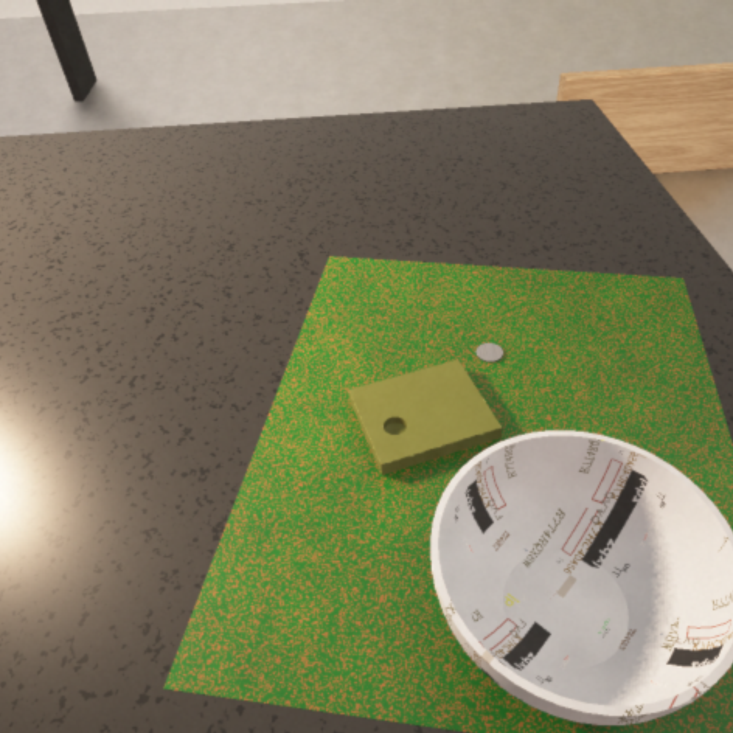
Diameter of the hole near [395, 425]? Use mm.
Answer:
17 mm
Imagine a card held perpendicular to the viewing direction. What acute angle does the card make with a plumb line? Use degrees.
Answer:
44 deg
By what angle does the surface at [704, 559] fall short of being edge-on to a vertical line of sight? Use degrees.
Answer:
21 deg
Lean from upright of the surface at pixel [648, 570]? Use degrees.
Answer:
48 deg
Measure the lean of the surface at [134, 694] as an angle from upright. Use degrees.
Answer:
90 deg
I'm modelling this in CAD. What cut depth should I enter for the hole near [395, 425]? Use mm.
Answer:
7 mm
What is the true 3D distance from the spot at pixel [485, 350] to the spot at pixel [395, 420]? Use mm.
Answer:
111 mm
